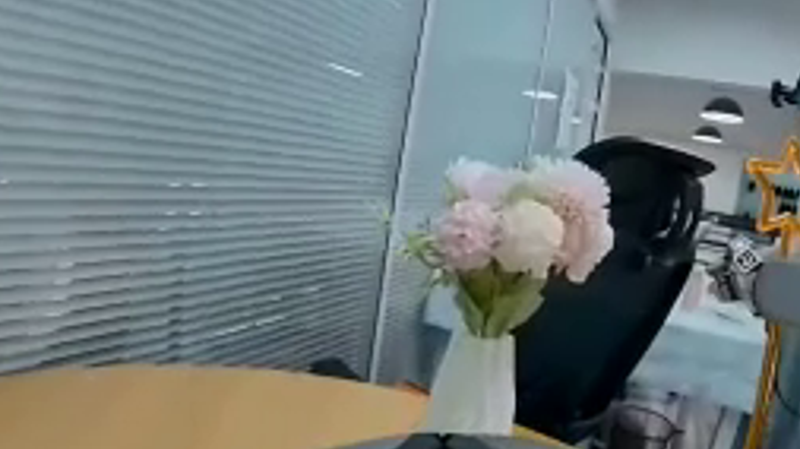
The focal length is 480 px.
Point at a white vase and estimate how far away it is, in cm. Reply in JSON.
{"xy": [475, 377], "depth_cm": 33.9}
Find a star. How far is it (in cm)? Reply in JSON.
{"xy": [792, 229], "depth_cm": 18.4}
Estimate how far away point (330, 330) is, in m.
1.087
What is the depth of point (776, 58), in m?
3.611
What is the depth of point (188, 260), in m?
0.711
